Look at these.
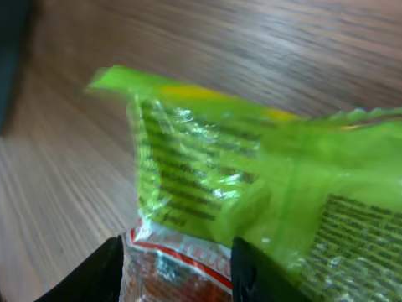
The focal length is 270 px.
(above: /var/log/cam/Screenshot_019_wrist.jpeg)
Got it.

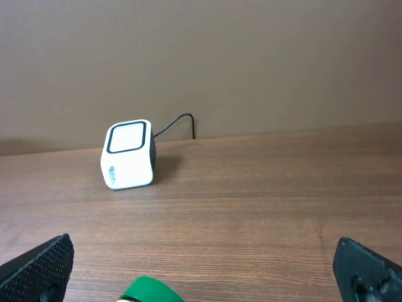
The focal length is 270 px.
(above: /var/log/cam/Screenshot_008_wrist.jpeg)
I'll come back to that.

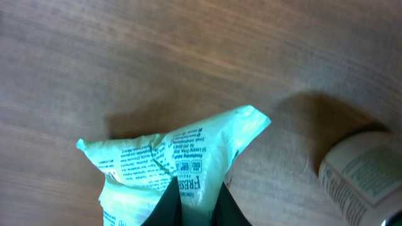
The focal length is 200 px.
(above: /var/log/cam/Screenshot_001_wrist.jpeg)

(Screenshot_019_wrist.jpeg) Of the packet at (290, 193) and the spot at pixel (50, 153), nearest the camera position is the packet at (290, 193).
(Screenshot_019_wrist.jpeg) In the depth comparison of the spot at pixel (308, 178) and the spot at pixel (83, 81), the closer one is the spot at pixel (308, 178).
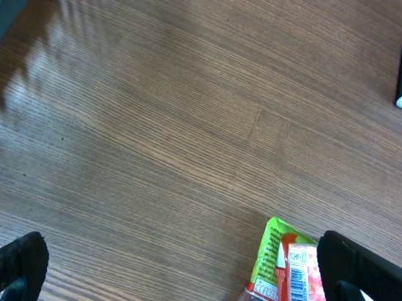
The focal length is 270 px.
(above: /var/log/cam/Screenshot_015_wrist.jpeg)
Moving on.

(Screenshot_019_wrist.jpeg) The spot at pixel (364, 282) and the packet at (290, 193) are 0.030 metres apart.
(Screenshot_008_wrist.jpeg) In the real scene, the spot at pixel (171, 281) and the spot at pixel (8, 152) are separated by 0.686 metres, point to point.
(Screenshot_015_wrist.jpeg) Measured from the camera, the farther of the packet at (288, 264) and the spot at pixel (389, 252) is the spot at pixel (389, 252).
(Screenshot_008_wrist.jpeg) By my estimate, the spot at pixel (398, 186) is 0.387 metres from the camera.
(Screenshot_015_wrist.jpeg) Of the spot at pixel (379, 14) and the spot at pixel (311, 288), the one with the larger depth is the spot at pixel (379, 14).
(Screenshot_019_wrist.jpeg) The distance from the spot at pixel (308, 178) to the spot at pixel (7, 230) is 0.299 metres.
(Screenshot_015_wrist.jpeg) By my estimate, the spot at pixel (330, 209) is 0.304 metres from the camera.
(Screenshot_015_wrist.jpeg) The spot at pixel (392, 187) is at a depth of 0.328 metres.
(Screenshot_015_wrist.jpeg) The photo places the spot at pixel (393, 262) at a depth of 0.315 metres.
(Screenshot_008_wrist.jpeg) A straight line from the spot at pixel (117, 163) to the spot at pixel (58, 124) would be 0.315 metres long.
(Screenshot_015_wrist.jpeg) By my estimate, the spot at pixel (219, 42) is 0.299 metres from the camera.
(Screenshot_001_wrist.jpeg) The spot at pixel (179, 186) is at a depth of 0.079 metres.
